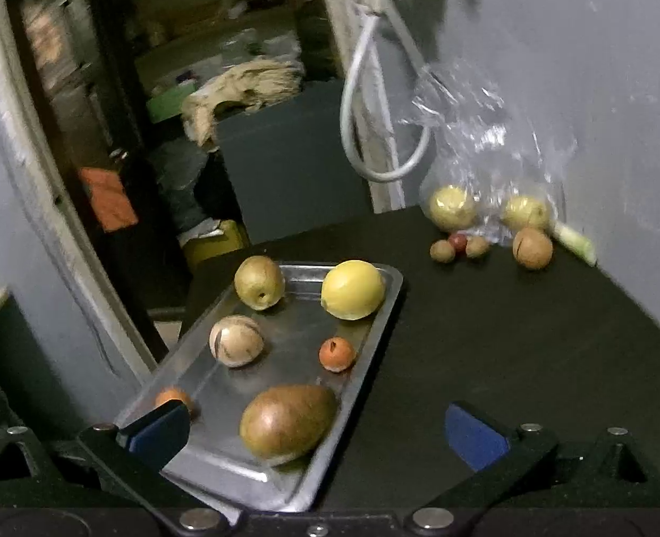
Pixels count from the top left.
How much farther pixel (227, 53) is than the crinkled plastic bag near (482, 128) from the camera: 132.5 cm.
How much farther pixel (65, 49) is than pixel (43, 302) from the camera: 34.3 cm.
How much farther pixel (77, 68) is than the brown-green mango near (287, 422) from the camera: 95.7 cm.
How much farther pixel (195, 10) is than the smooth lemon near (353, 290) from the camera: 121.6 cm.
